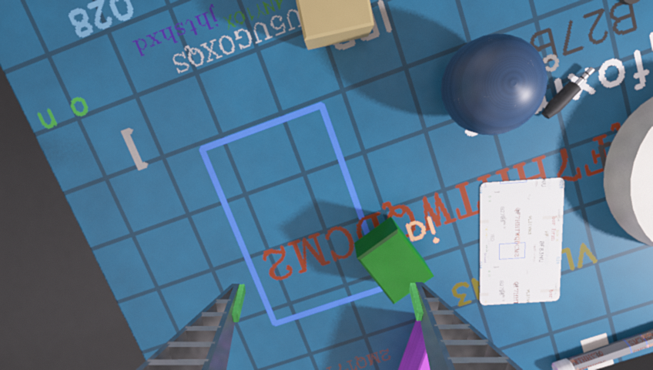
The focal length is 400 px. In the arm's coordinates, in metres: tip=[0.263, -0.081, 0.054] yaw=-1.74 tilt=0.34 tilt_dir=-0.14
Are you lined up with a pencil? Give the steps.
Pencil: pixel (606, 352)
Where the gripper would land: (328, 218)
Offset right in the picture ≈ 0.191 m
Offset up in the picture ≈ -0.094 m
Picture right, in the arm's axes = (cos(yaw), sin(yaw)) = (cos(-1.74), sin(-1.74)) = (-0.168, -0.986)
Picture up, in the arm's axes = (-sin(yaw), cos(yaw)) = (0.986, -0.168)
Move = offset right * picture right + offset up * picture up = 0.191 * (-0.168, -0.986) + (-0.094) * (0.986, -0.168) = (-0.125, -0.173) m
Goal = tip + move = (0.263, -0.081) + (-0.125, -0.173) = (0.138, -0.254) m
Distance to move = sqrt((-0.125)^2 + (-0.173)^2) = 0.213 m
Lined up (within 0.02 m)? 0.213 >= 0.02, so no
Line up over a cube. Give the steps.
Cube: pixel (334, 21)
Where the gripper would land: (328, 218)
Offset right in the picture ≈ 0.004 m
Offset up in the picture ≈ 0.117 m
Picture right, in the arm's axes = (cos(yaw), sin(yaw)) = (cos(-1.74), sin(-1.74)) = (-0.168, -0.986)
Picture up, in the arm's axes = (-sin(yaw), cos(yaw)) = (0.986, -0.168)
Move = offset right * picture right + offset up * picture up = 0.004 * (-0.168, -0.986) + 0.117 * (0.986, -0.168) = (0.115, -0.024) m
Goal = tip + move = (0.263, -0.081) + (0.115, -0.024) = (0.378, -0.105) m
Distance to move = sqrt(0.115^2 + (-0.024)^2) = 0.117 m
Lined up before moving (within 0.02 m)? 0.117 >= 0.02, so no
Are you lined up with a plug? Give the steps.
Plug: pixel (565, 95)
Where the gripper would land: (328, 218)
Offset right in the picture ≈ 0.145 m
Offset up in the picture ≈ 0.079 m
Picture right, in the arm's axes = (cos(yaw), sin(yaw)) = (cos(-1.74), sin(-1.74)) = (-0.168, -0.986)
Picture up, in the arm's axes = (-sin(yaw), cos(yaw)) = (0.986, -0.168)
Move = offset right * picture right + offset up * picture up = 0.145 * (-0.168, -0.986) + 0.079 * (0.986, -0.168) = (0.054, -0.156) m
Goal = tip + move = (0.263, -0.081) + (0.054, -0.156) = (0.317, -0.237) m
Distance to move = sqrt(0.054^2 + (-0.156)^2) = 0.165 m
Lined up (within 0.02 m)? 0.165 >= 0.02, so no
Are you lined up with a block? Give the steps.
Block: pixel (391, 260)
Where the gripper would land: (328, 218)
Offset right in the picture ≈ 0.038 m
Offset up in the picture ≈ -0.017 m
Picture right, in the arm's axes = (cos(yaw), sin(yaw)) = (cos(-1.74), sin(-1.74)) = (-0.168, -0.986)
Picture up, in the arm's axes = (-sin(yaw), cos(yaw)) = (0.986, -0.168)
Move = offset right * picture right + offset up * picture up = 0.038 * (-0.168, -0.986) + (-0.017) * (0.986, -0.168) = (-0.023, -0.035) m
Goal = tip + move = (0.263, -0.081) + (-0.023, -0.035) = (0.240, -0.116) m
Distance to move = sqrt((-0.023)^2 + (-0.035)^2) = 0.042 m
Lined up (within 0.02 m)? 0.042 >= 0.02, so no
